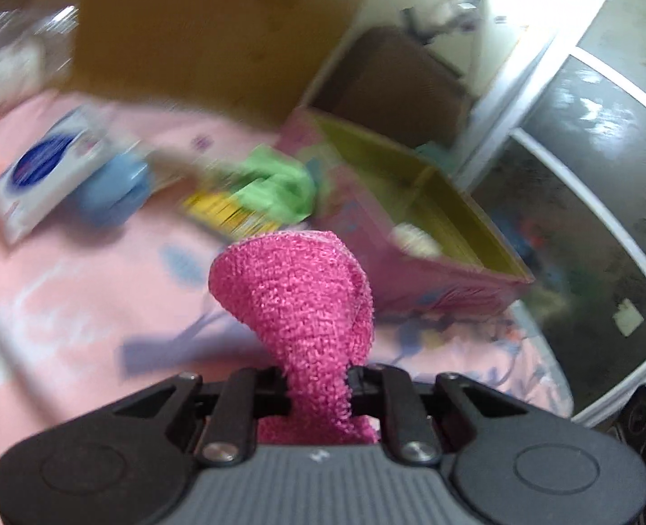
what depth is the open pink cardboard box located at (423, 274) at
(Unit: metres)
0.286 m

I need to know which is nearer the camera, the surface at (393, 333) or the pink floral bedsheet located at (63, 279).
the pink floral bedsheet located at (63, 279)

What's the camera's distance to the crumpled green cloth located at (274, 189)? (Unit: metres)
0.324 m

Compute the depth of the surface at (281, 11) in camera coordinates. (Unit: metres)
0.360 m

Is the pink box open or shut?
The pink box is open.

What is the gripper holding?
a bright pink textured cloth

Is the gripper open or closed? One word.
Closed

